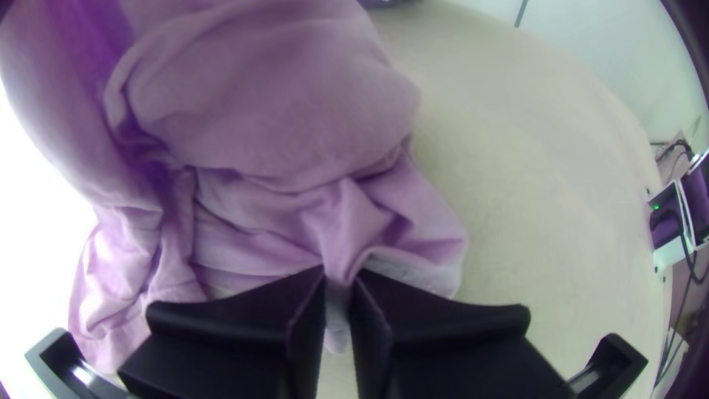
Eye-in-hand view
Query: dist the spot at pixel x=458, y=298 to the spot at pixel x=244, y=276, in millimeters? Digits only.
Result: 102
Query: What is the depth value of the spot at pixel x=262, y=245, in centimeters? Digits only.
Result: 11.2
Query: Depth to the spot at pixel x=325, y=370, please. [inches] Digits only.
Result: 3.7
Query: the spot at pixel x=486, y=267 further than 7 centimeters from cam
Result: yes
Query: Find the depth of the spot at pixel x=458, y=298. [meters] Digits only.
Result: 0.104
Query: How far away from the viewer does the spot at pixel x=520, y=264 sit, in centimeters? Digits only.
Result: 10.8
